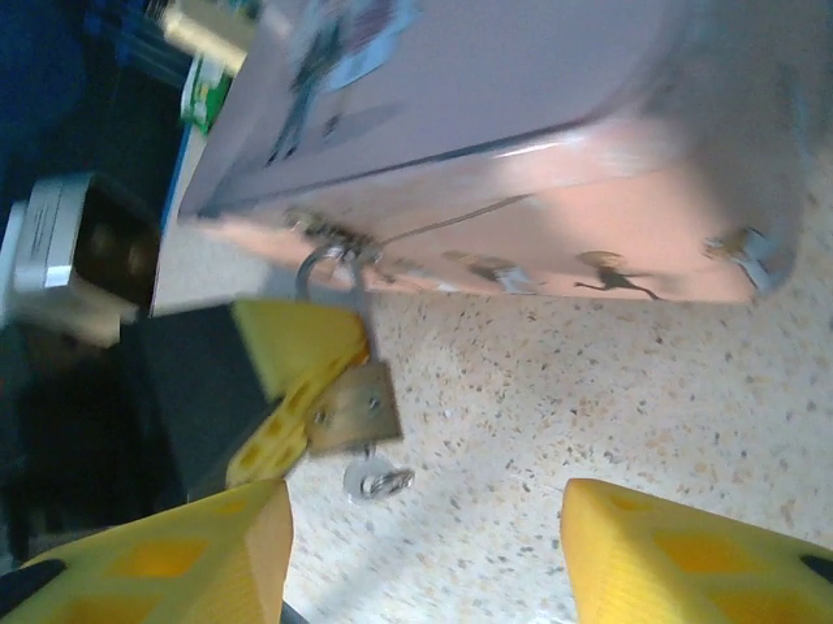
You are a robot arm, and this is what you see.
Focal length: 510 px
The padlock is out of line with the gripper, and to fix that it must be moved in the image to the right.
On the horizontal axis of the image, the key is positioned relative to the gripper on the left.
